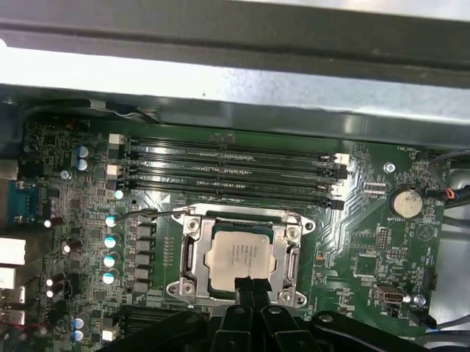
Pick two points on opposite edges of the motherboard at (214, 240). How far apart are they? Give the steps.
Actual size ≈ 30.2 cm
Edge pixels: (10, 232), (437, 250)
Size in the image = √((437 − 10)² + (250 − 232)²) = 427 px
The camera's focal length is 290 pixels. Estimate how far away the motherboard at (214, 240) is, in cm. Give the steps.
Distance from the camera = focal length × actual size ÷ size in the image = 290 × 30.2 ÷ 427 = 20.5 cm
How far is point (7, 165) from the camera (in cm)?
18.5
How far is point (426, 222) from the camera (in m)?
0.21
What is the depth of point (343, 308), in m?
0.22
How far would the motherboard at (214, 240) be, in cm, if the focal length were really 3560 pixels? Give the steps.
Distance from the camera = focal length × actual size ÷ size in the image = 3560 × 30.2 ÷ 427 = 251.8 cm
